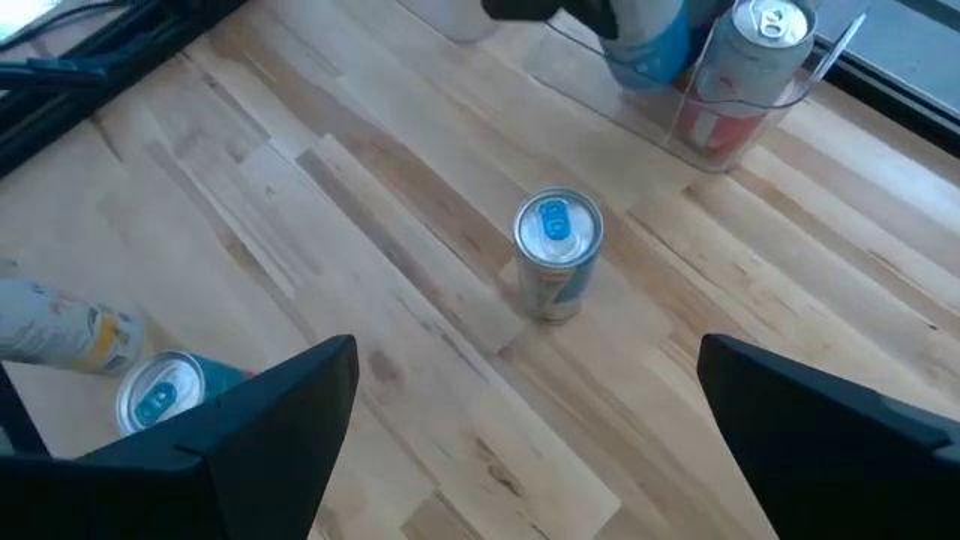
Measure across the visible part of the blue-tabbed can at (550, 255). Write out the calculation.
Physical size ≈ 4.5 cm
Edge pixels: (516, 255), (596, 255)
Size in the image = 596 − 516 = 80 px
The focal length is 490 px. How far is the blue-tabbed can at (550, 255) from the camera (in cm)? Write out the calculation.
Distance = focal length × physical size ÷ size in the image = 490 × 4.5 ÷ 80 = 27.6 cm
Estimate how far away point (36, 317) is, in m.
0.34
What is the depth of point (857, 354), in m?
0.37
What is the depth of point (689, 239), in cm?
41.4
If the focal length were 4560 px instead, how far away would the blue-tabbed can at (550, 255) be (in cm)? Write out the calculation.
Distance = focal length × physical size ÷ size in the image = 4560 × 4.5 ÷ 80 = 256.5 cm
